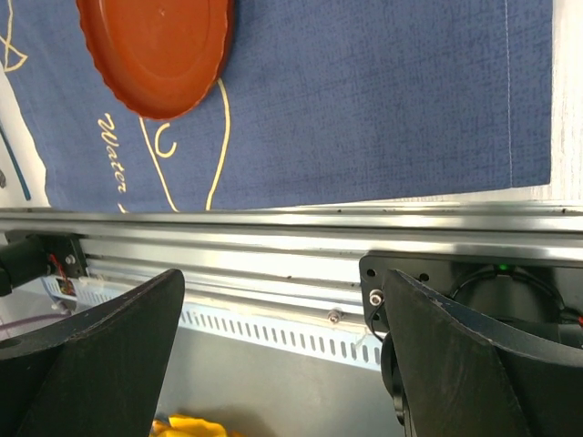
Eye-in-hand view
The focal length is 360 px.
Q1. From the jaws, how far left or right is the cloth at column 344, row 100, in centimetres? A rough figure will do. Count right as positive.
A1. 4

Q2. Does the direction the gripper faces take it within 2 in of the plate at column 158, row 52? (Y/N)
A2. N

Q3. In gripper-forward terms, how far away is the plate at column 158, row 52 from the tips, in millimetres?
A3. 229

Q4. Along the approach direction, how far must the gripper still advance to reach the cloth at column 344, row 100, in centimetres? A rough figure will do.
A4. 14

